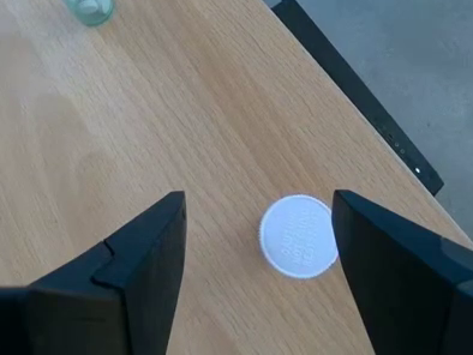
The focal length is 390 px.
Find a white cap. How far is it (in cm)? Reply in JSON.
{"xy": [299, 248], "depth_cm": 12.4}
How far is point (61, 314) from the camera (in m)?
0.042
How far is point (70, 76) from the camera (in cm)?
21.1
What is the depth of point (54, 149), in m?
0.201
